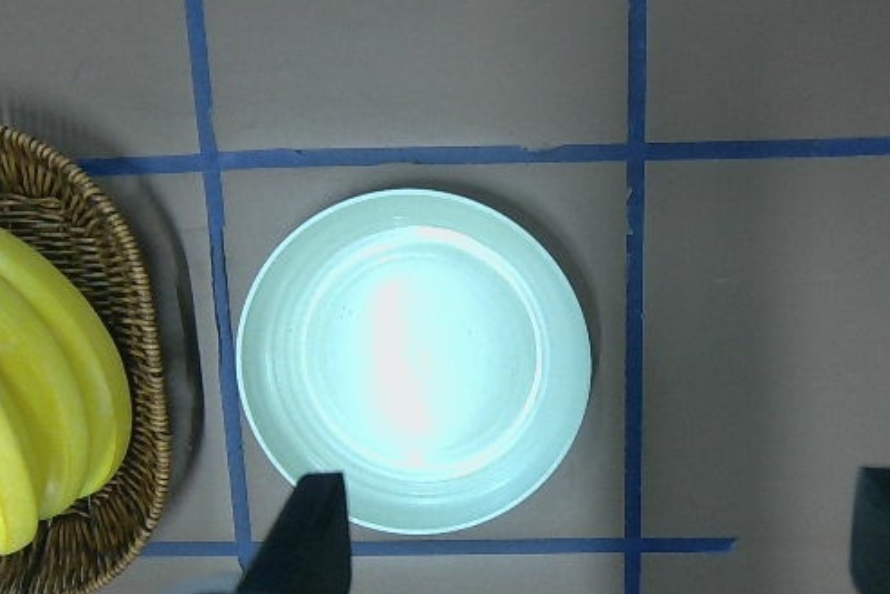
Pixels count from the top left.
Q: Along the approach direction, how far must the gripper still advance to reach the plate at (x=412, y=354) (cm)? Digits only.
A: 31.7
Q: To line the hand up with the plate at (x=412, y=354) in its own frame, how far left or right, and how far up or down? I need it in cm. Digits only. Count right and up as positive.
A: (-9.1, -6.6)
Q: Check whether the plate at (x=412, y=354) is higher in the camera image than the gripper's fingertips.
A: yes
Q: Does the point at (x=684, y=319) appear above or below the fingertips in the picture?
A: above
